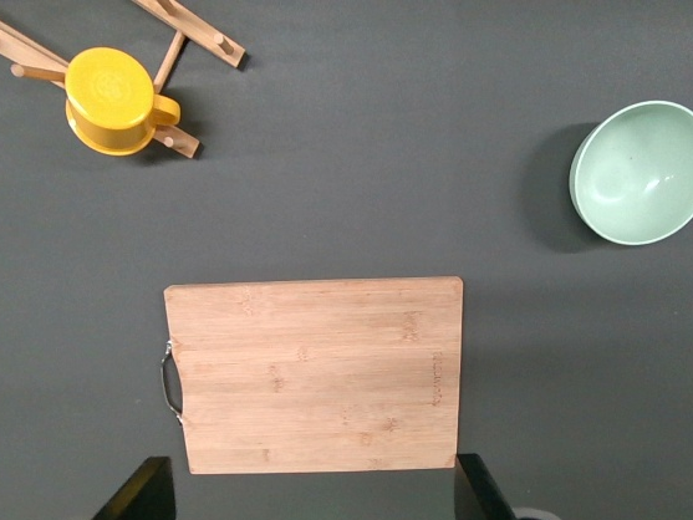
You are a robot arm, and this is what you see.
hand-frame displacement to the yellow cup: left 18.1 cm; up 20.4 cm; forward 24.8 cm
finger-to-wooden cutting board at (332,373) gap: 39.7 cm
